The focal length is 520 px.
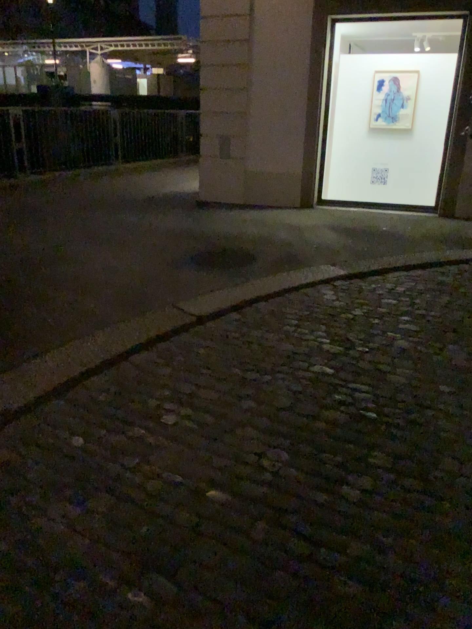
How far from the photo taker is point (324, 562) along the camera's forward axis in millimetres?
1589

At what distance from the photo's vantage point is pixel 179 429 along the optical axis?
90.8 inches

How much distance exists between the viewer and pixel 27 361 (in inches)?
111

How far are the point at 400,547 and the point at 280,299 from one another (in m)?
2.31

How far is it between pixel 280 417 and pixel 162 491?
0.68 metres

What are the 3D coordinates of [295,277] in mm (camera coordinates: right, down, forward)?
(484, -242, 4195)

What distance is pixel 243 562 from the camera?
1601 millimetres

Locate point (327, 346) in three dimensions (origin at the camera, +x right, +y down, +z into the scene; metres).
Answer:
(0.54, 0.23, 3.06)

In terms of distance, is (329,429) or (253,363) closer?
(329,429)

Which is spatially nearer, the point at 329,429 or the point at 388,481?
the point at 388,481

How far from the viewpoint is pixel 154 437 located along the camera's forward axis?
2.26m

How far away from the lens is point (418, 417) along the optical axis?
233cm

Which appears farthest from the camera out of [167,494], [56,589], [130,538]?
[167,494]

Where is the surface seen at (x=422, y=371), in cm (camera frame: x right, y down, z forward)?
(99, 33, 273)

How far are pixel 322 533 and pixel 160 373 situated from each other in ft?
4.40

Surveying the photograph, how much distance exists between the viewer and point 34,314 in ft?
11.1

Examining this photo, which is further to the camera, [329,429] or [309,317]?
[309,317]

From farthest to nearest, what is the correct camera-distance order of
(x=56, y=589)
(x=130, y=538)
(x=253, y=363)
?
1. (x=253, y=363)
2. (x=130, y=538)
3. (x=56, y=589)

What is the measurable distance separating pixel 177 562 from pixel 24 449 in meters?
0.94

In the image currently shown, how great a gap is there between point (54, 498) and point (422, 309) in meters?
2.62

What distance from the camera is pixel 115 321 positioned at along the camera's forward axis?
3.34 metres

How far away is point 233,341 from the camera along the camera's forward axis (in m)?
3.15

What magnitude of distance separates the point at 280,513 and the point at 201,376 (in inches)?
42.3
